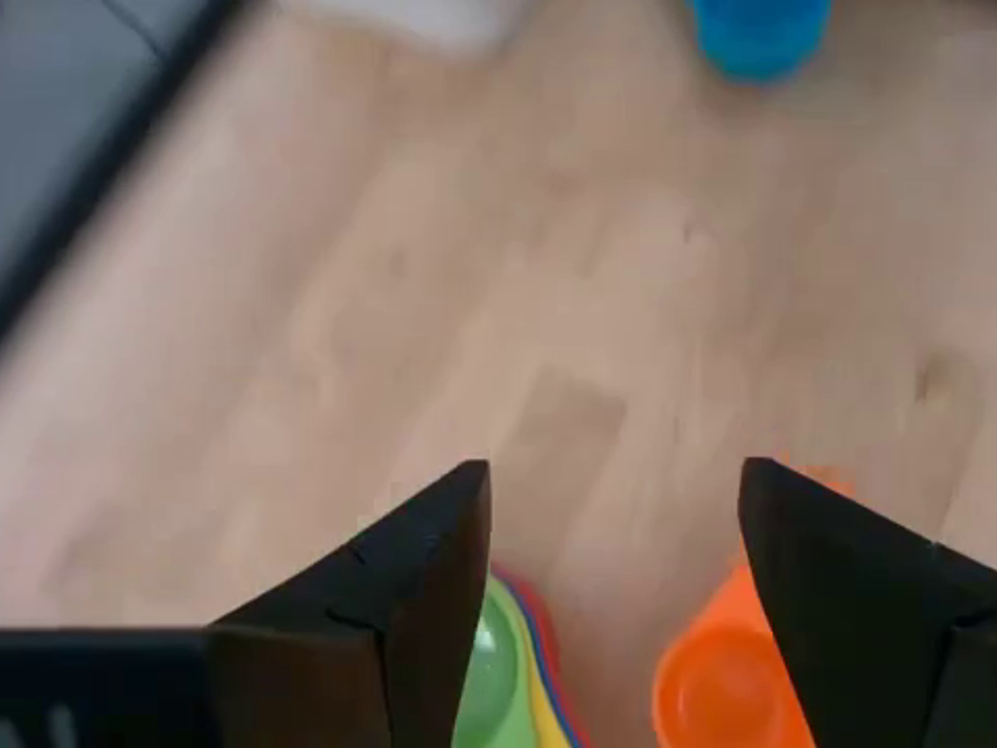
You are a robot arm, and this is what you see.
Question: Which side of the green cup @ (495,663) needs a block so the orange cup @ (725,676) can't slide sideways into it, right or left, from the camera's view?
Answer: Right

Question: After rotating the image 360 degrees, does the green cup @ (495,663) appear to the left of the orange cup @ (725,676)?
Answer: Yes

